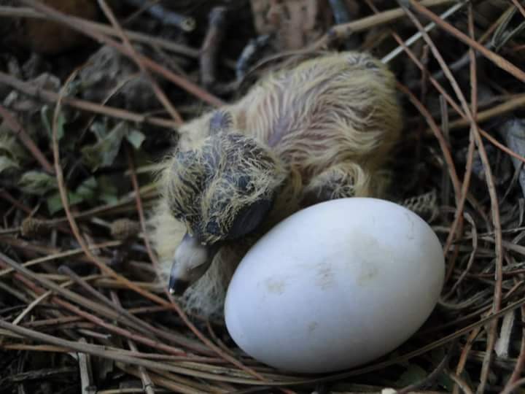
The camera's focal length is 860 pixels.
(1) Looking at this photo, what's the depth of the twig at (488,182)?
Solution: approx. 12.2 centimetres
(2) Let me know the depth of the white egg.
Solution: approx. 10.6 centimetres
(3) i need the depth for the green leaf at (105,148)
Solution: approx. 14.5 centimetres
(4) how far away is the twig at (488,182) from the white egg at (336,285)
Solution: approx. 3.1 centimetres
